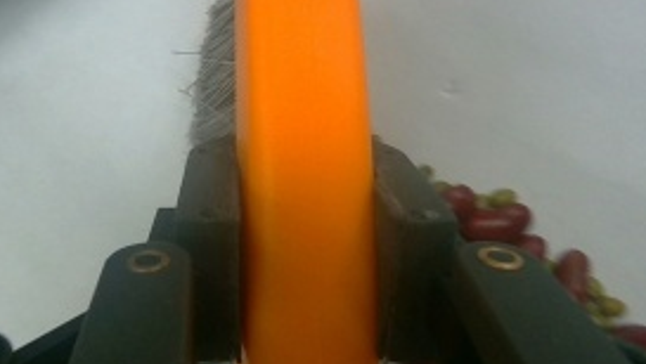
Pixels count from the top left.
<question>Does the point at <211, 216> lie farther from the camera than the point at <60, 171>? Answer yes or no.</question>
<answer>No.</answer>
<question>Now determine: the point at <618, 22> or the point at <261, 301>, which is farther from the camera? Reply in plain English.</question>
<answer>I'd go with the point at <618, 22>.</answer>
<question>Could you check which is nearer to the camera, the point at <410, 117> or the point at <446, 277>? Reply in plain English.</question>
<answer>The point at <446, 277> is closer to the camera.</answer>
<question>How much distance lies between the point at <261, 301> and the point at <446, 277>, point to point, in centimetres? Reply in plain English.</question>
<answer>Straight line: 2.8 centimetres.</answer>
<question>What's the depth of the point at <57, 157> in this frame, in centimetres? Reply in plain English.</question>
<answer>15.8 centimetres, roughly.</answer>
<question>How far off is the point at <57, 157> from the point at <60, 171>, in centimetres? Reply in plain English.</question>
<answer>The distance is about 0.5 centimetres.</answer>
